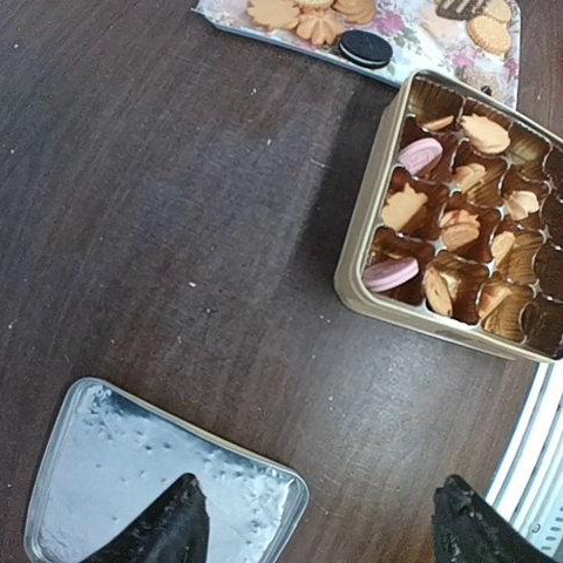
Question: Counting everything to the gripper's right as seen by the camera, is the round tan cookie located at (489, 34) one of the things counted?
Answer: yes

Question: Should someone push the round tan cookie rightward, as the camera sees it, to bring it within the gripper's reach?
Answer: no

